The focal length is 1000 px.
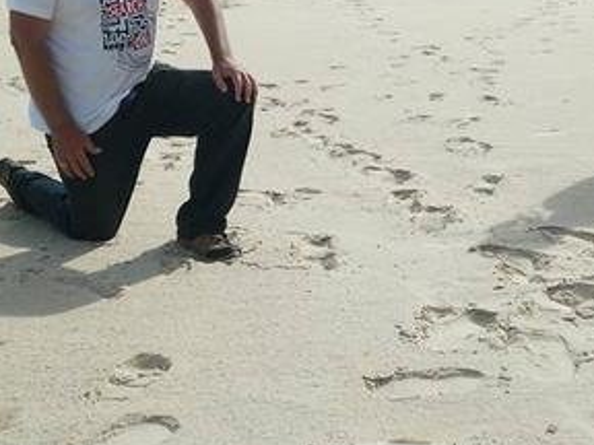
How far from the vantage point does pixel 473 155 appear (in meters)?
4.08

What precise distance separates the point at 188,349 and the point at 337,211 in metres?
1.12

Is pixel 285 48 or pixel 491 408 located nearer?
pixel 491 408

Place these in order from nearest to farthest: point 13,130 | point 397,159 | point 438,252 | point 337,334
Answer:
point 337,334
point 438,252
point 397,159
point 13,130

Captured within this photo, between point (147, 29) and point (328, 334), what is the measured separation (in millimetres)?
1283

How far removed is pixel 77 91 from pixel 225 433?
1.43m

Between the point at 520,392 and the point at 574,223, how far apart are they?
1185 millimetres

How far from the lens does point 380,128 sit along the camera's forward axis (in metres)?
4.56

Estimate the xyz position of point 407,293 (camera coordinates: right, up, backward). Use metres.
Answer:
(0.31, -0.20, -2.81)

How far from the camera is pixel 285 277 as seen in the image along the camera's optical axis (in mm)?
2989

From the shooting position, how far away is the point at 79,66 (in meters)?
3.15

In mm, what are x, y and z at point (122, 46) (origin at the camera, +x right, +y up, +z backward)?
(-549, 559, -3208)

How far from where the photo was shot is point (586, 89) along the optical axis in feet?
16.7

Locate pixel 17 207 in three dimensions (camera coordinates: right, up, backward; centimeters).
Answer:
(-99, 6, -368)

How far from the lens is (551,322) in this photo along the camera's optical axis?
2.57 metres

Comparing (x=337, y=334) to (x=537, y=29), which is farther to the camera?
(x=537, y=29)

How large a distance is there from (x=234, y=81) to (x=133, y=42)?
352mm

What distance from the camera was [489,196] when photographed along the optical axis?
3.58m

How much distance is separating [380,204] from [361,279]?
69cm

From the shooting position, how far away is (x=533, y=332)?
8.27 ft

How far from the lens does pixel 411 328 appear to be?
8.52 ft

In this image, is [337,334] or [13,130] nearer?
[337,334]

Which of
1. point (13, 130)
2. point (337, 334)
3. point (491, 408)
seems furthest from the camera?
point (13, 130)
